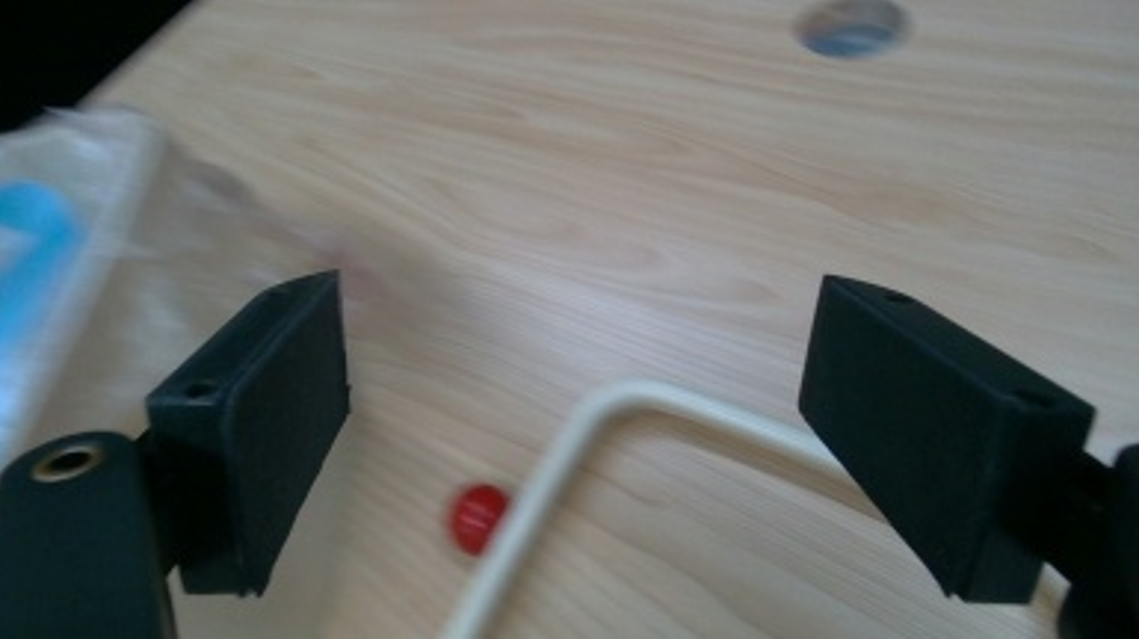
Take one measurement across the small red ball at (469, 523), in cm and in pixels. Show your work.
Physical size ≈ 2.2 cm
Edge pixels: (459, 545), (488, 487)
Apparent size = √((488 − 459)² + (545 − 487)²) = 65 px
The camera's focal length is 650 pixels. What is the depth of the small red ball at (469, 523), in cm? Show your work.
Distance = focal length × physical size / apparent size = 650 × 2.2 / 65 = 22.0 cm
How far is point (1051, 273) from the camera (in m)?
0.227
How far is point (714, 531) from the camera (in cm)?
21.5
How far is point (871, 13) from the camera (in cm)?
32.5
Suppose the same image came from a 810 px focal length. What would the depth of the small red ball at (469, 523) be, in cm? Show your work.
Distance = focal length × physical size / apparent size = 810 × 2.2 / 65 = 27.4 cm
